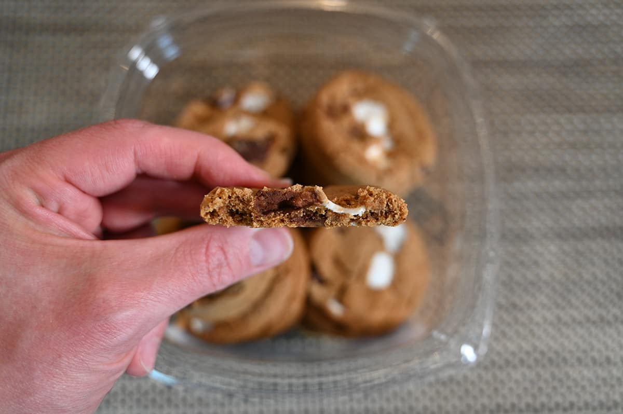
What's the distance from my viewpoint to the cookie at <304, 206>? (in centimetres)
21.2
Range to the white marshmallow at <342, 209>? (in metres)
0.215
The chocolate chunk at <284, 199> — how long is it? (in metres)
0.021
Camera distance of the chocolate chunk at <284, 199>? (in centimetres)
21.3
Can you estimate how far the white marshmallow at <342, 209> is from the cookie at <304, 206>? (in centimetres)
1.3
